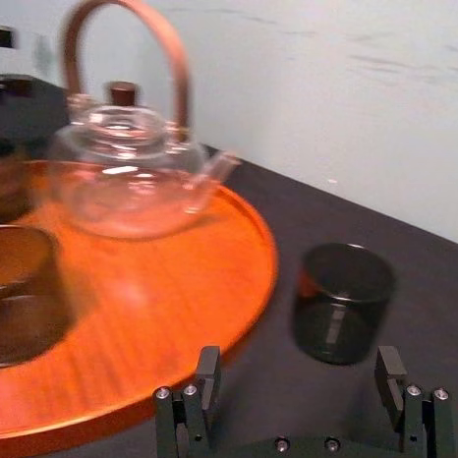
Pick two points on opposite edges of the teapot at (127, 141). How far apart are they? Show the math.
Actual size ≈ 18.9 cm
Edges: (68, 21), (172, 231)
Apparent size = √((172 − 68)² + (231 − 21)²) = 234 px
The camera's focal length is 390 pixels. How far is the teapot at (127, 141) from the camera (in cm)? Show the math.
Depth = focal length × actual size ÷ apparent size = 390 × 18.9 ÷ 234 = 31.5 cm
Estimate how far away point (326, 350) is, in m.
0.256
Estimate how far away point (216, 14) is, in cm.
49.9
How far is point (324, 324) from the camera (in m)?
0.248
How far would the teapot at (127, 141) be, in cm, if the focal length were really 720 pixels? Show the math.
Depth = focal length × actual size ÷ apparent size = 720 × 18.9 ÷ 234 = 58.2 cm
